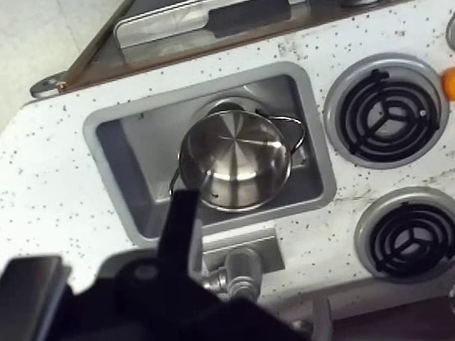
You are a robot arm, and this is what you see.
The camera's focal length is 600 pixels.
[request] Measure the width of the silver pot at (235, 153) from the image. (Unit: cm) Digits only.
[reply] 13.3
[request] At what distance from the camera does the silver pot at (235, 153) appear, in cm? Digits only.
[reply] 70.5
